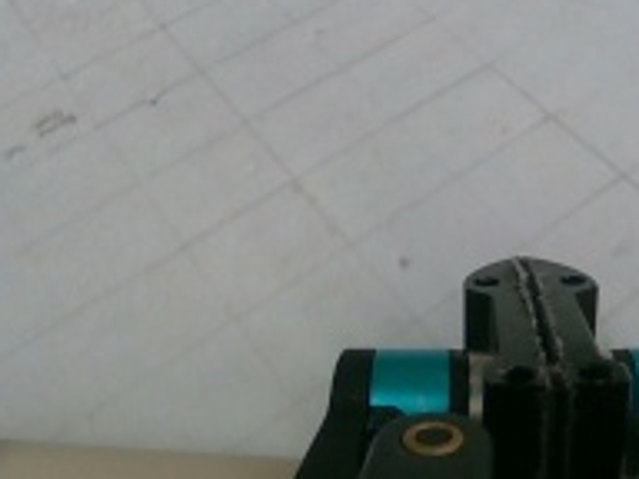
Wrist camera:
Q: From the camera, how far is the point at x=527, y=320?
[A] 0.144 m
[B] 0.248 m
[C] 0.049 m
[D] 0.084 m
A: [D] 0.084 m
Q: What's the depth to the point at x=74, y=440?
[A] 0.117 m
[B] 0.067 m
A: [A] 0.117 m
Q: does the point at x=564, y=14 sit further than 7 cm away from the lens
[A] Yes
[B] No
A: [A] Yes
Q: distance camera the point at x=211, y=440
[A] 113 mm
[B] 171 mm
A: [A] 113 mm
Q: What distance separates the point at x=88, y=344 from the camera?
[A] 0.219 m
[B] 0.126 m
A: [B] 0.126 m
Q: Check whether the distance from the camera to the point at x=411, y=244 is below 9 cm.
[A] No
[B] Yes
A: [A] No
